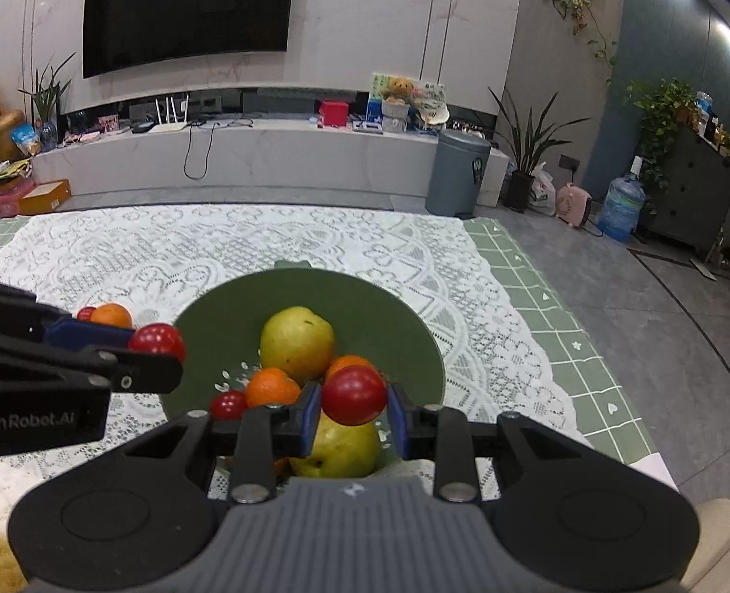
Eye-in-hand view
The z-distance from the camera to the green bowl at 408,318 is 28.2 cm.
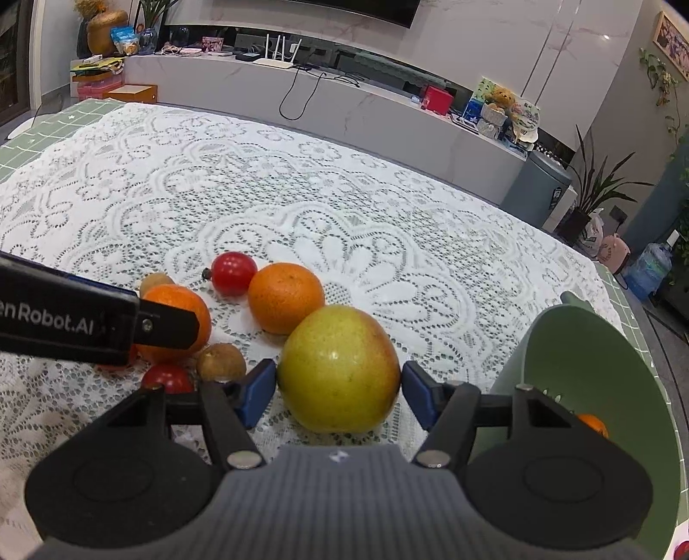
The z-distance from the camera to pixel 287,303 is 18.6 cm.
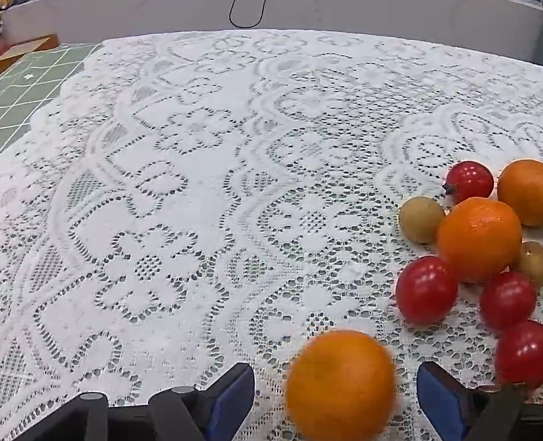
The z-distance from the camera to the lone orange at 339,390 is 13.1 cm.
